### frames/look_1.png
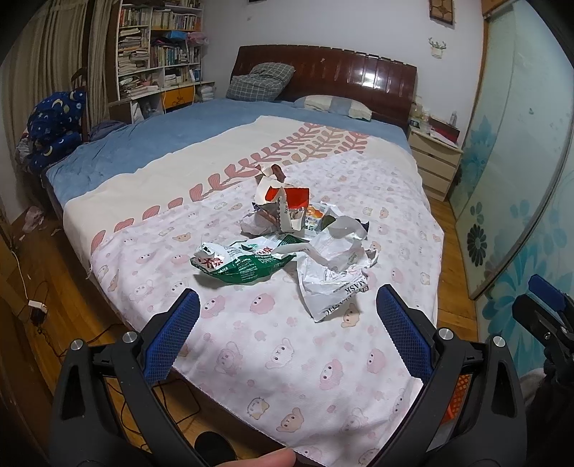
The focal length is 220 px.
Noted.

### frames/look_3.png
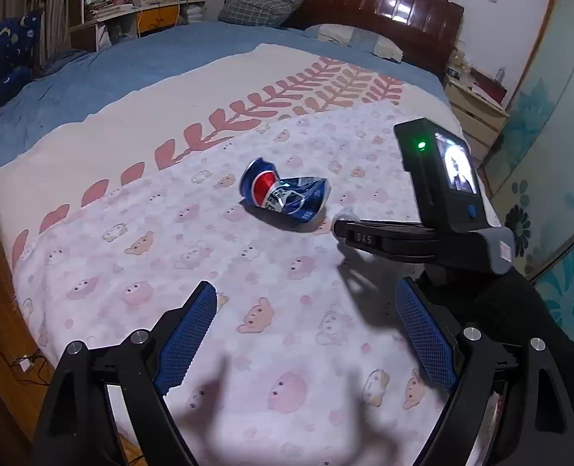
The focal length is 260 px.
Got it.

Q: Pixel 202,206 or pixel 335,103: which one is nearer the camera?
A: pixel 202,206
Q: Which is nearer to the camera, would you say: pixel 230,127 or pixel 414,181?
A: pixel 414,181
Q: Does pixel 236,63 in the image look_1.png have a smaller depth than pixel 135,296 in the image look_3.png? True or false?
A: false
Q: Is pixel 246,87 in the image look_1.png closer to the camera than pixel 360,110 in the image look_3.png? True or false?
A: false
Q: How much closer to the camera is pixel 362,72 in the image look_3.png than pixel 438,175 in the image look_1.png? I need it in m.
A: 0.73 metres
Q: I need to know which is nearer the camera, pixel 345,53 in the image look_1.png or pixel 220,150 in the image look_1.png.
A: pixel 220,150 in the image look_1.png
